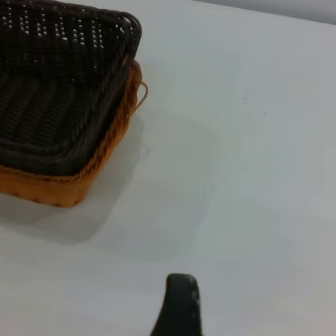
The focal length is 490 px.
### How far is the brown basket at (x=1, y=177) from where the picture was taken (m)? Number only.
0.485

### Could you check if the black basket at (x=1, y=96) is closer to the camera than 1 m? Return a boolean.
True

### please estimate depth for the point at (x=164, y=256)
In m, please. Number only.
0.523

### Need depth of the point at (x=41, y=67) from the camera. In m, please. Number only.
0.614

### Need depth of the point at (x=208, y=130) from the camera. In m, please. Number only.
0.639

